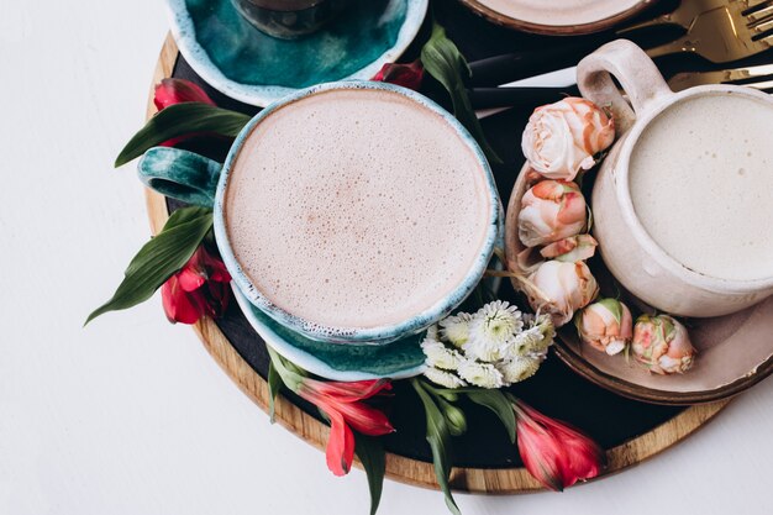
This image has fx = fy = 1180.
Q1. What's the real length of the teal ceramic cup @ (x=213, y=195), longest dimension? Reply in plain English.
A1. close to 5.1 in

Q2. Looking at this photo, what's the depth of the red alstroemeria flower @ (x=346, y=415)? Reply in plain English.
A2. About 18.4 in from the camera.

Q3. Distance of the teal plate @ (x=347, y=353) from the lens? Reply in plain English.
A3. 18.6 in.

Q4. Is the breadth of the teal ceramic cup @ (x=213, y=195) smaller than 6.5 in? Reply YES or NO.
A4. YES

